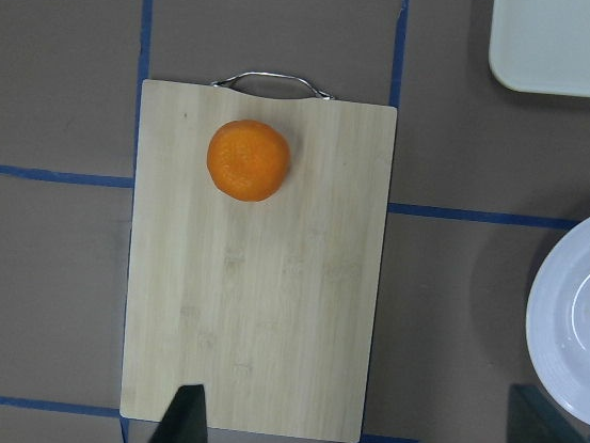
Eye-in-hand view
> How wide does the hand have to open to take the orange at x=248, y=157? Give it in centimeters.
7 centimeters
